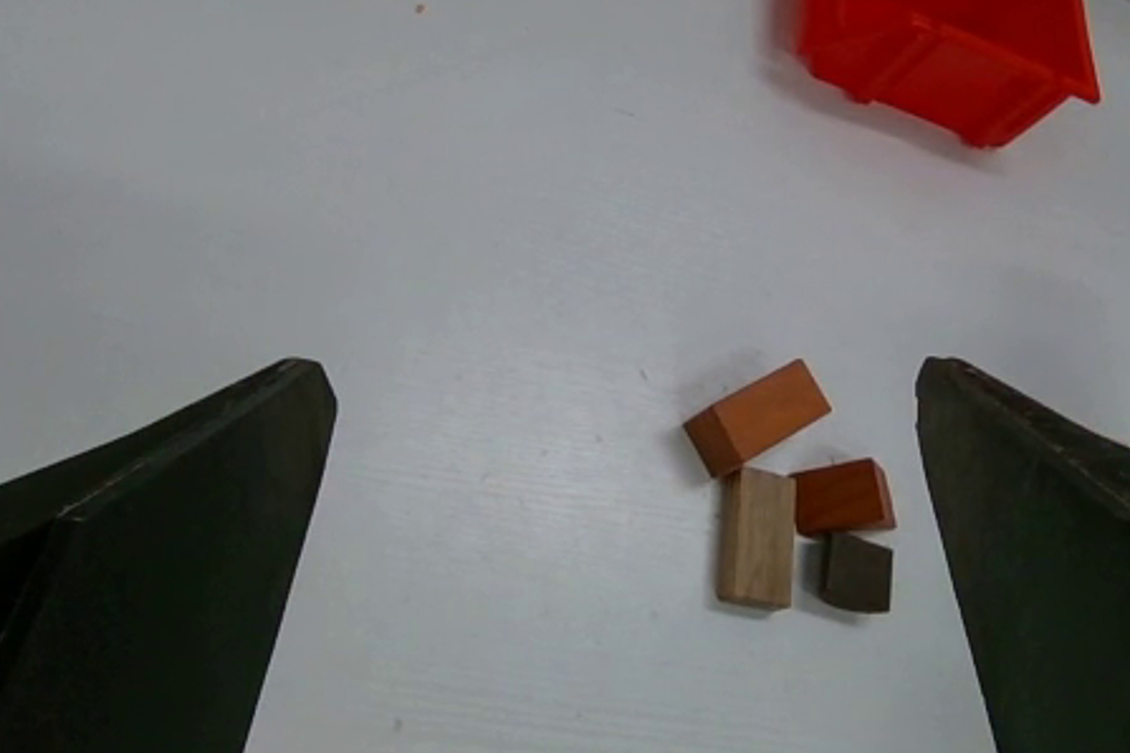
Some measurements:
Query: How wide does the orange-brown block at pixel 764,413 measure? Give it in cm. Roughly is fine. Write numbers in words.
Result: three centimetres
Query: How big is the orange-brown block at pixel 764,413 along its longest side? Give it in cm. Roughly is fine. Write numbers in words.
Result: six centimetres
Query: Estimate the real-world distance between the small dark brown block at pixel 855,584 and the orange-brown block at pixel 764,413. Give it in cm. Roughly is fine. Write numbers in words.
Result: nine centimetres
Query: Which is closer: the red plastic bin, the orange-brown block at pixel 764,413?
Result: the orange-brown block
